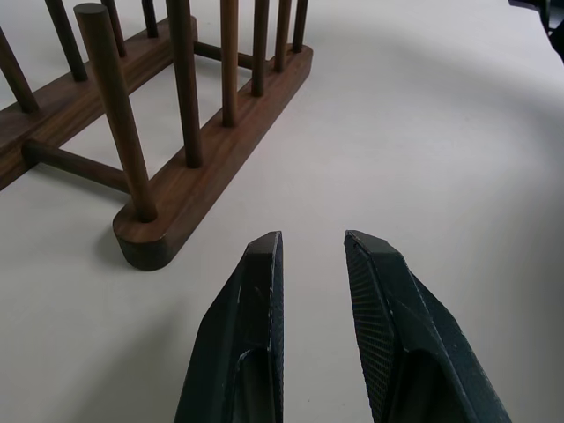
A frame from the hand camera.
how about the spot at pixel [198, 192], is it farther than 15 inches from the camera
No.

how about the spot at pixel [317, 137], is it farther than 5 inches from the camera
Yes.

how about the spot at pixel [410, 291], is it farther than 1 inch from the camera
Yes.

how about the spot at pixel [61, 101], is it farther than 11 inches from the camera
No.

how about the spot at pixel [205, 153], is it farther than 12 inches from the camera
No.

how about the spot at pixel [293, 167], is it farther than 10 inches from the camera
No.

